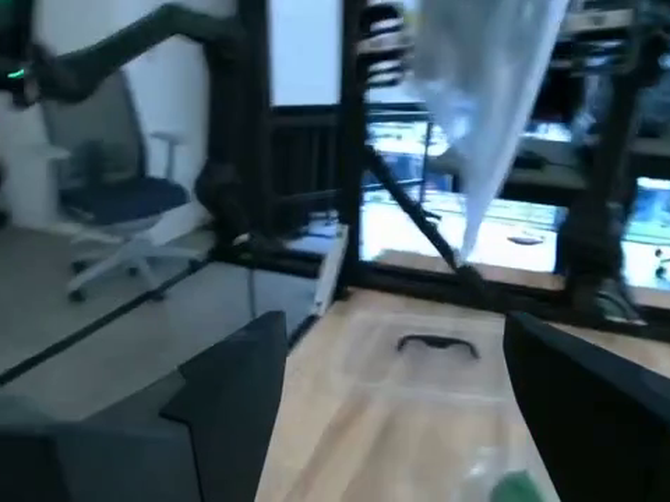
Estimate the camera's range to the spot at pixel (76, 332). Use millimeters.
2032 mm or so.

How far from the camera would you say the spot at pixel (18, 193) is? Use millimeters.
The depth is 3094 mm.

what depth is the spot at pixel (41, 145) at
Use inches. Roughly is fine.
Approximately 88 in.

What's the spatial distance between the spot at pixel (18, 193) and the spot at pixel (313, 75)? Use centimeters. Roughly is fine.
It's about 212 cm.

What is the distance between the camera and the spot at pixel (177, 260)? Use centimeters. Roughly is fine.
The spot at pixel (177, 260) sits about 277 cm away.

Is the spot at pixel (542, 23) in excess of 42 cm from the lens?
no

